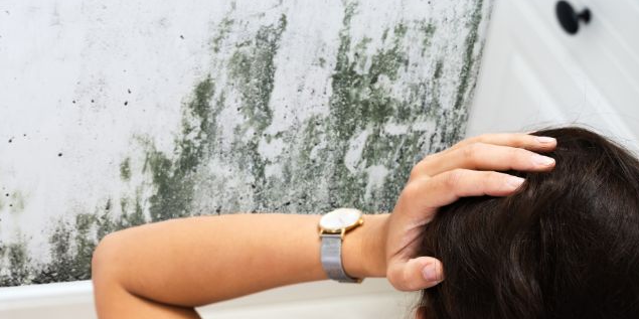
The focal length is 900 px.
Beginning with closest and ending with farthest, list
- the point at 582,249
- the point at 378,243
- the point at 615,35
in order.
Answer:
the point at 582,249 → the point at 378,243 → the point at 615,35

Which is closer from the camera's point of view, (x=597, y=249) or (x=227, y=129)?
(x=597, y=249)

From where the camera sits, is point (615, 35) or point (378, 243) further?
point (615, 35)

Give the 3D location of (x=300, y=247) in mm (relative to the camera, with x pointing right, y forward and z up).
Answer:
(-20, 934, -91)

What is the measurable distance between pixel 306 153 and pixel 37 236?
0.55 metres

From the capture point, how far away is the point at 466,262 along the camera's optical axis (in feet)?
2.31

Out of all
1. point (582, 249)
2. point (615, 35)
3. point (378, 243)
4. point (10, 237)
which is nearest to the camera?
point (582, 249)

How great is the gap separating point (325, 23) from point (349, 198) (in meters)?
0.43

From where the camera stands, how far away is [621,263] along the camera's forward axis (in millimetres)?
662

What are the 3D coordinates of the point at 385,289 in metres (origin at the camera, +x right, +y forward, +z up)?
(0.14, 1.98, -0.28)

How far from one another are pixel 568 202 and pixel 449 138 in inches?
49.6

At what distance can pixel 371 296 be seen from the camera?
196 cm

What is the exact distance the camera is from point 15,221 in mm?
1661

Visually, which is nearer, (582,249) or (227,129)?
(582,249)

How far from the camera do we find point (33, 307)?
173cm

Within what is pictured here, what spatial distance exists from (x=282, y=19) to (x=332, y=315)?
0.65m

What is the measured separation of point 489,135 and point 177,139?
98 cm

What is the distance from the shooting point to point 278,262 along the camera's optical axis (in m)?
0.94

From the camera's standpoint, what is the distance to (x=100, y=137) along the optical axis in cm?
162

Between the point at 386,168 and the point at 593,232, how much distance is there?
1248 millimetres

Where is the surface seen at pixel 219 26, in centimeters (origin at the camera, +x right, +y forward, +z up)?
(-18, 159, 23)

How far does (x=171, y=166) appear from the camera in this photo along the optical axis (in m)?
1.72

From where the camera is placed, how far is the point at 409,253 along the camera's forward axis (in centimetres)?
80
